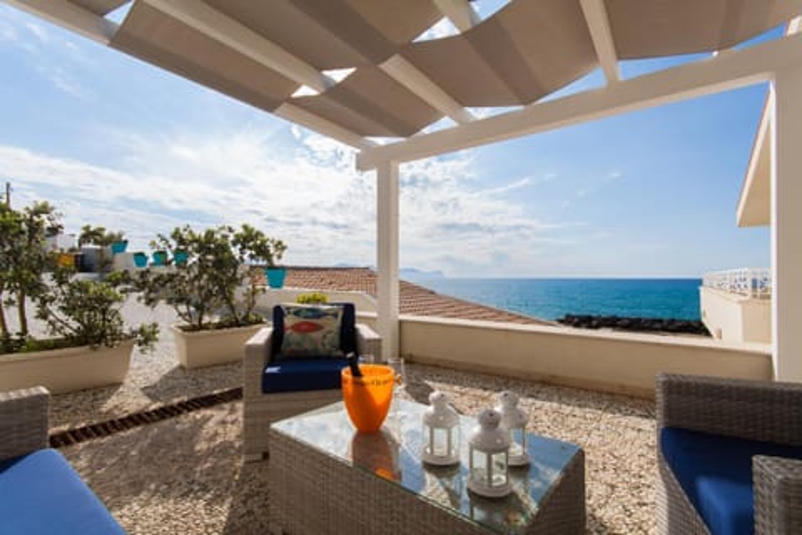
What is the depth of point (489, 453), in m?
1.162
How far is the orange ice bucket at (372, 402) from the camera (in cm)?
154.8
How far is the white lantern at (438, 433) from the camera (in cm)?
135.0
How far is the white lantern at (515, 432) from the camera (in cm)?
134.5
